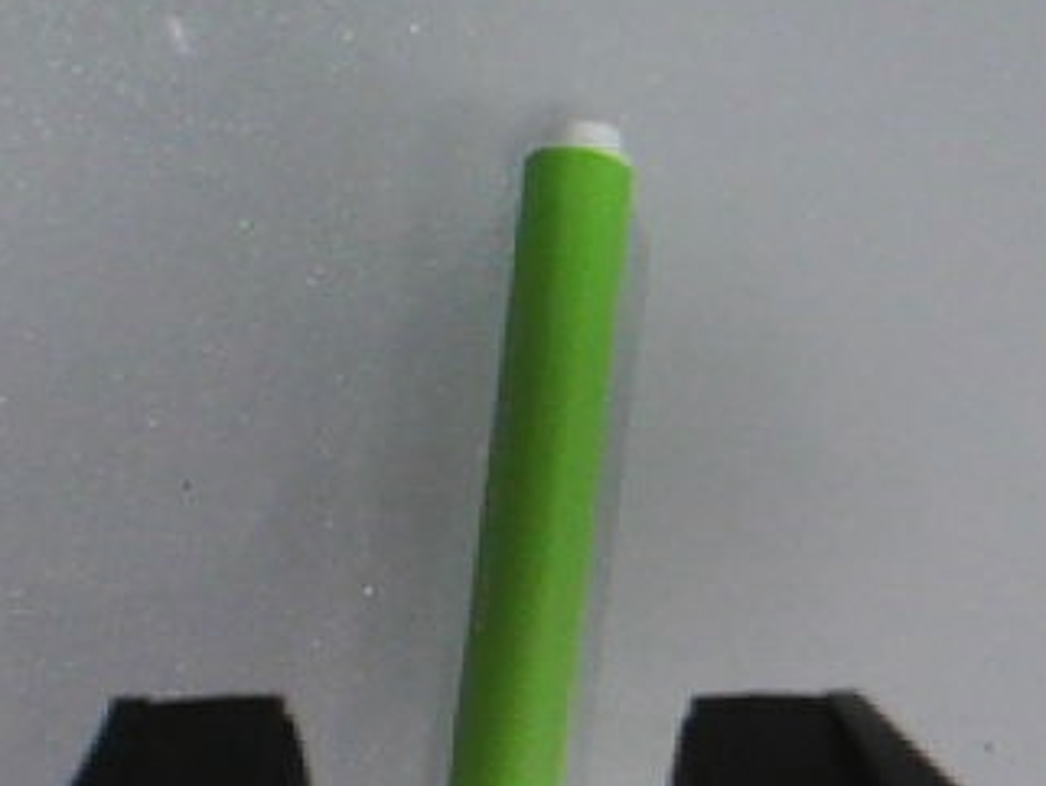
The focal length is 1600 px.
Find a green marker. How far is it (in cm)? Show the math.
Pixel: (523, 653)
Edge pixels: (475, 593), (585, 607)
Size in the image = √((585 - 475)² + (607 - 593)²) = 111 px
True size ≈ 1.6 cm
Distance from the camera = focal length × true size / size in the image = 1600 × 1.6 / 111 = 23.1 cm
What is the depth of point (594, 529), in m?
0.23
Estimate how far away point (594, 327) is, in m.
0.22
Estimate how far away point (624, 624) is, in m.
0.23
